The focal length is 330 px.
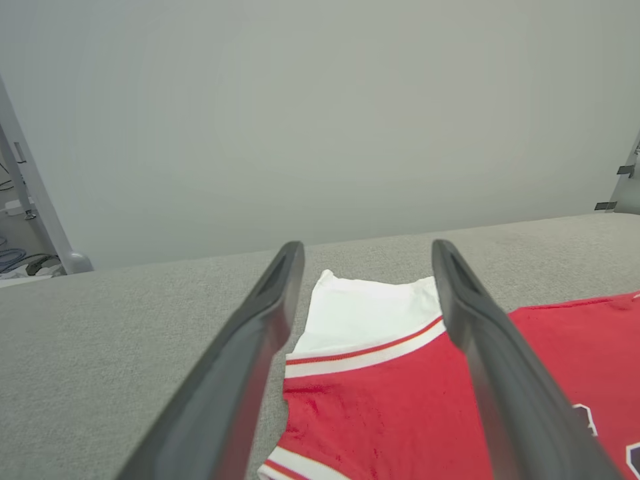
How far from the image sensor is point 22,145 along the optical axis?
55.6 cm

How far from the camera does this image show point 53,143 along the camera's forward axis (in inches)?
21.97

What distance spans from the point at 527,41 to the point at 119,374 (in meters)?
0.730

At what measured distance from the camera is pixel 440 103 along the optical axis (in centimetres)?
56.1

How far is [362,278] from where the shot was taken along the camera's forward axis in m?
0.362

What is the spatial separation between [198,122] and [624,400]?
63.4 centimetres

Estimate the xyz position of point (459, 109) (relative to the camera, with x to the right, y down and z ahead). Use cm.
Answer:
(25.8, -24.3, 56.8)

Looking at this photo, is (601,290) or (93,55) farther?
(93,55)

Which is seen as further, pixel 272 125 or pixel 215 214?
pixel 215 214

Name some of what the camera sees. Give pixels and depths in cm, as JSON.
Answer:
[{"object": "garment", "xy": [396, 400], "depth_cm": 23.2}]

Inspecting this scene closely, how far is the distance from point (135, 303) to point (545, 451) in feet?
1.234

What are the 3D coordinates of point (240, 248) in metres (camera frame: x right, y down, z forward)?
(-0.162, 0.016, 0.691)

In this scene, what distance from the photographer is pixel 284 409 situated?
237 mm

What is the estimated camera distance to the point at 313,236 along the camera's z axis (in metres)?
0.690

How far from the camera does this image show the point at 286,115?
0.558m

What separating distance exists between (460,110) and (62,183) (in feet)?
2.364

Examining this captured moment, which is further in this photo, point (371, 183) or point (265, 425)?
point (371, 183)

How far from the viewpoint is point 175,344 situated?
0.294 m
